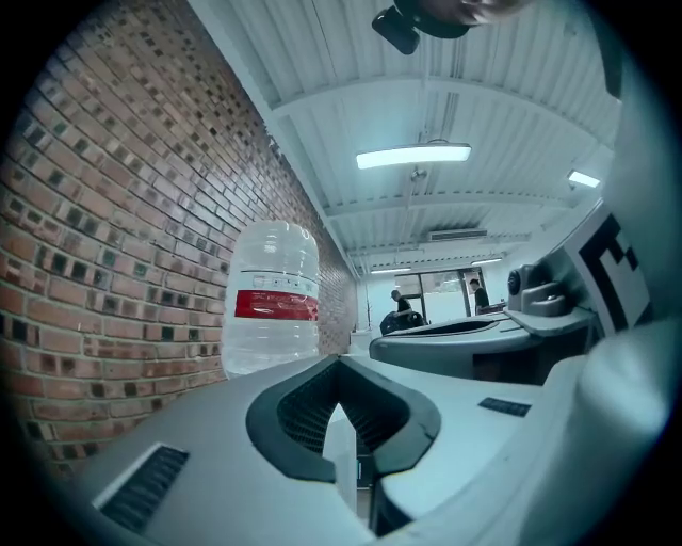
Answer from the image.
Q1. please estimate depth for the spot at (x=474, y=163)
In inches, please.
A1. about 64.0 in

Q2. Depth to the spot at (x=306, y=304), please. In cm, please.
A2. about 34.9 cm

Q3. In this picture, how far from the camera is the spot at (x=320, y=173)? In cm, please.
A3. about 197.8 cm

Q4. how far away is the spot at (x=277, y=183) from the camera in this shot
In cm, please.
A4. about 114.0 cm

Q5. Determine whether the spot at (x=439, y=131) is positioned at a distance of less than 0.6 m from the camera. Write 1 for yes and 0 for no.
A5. 0

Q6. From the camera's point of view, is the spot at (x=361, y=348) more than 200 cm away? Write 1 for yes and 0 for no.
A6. 1

